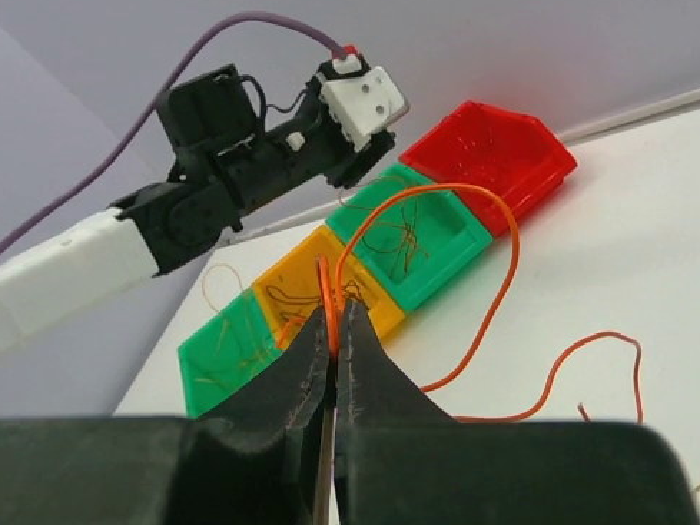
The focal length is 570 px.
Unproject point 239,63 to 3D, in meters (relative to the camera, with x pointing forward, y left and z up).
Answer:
(0.769, 0.151, 0.273)

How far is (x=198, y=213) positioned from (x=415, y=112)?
40.1 cm

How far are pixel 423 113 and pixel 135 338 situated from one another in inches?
22.96

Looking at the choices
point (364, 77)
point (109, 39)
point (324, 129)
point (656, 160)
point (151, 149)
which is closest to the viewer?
point (364, 77)

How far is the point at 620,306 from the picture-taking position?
0.467 m

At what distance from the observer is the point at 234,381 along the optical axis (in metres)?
0.711

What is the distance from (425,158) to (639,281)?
31.1cm

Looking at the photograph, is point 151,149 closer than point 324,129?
No

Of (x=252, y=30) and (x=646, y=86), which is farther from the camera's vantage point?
(x=252, y=30)

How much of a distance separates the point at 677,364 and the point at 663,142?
0.266 meters

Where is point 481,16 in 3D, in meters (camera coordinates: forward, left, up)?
(0.614, -0.146, 0.273)

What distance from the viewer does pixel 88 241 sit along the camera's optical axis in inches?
15.66

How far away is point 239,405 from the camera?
0.084 meters

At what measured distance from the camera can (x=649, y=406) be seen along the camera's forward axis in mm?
398

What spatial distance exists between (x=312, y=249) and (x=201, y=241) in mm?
272

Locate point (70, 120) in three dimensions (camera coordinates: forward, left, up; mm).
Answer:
(904, 448, 228)

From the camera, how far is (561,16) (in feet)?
1.918

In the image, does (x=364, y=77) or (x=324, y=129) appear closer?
(x=364, y=77)

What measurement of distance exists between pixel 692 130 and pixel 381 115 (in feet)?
1.109

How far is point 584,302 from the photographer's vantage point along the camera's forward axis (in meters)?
0.492

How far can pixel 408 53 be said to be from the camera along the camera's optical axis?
67.7cm

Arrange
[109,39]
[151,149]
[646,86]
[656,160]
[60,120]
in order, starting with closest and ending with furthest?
1. [656,160]
2. [646,86]
3. [109,39]
4. [60,120]
5. [151,149]

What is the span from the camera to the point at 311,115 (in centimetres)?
48.3
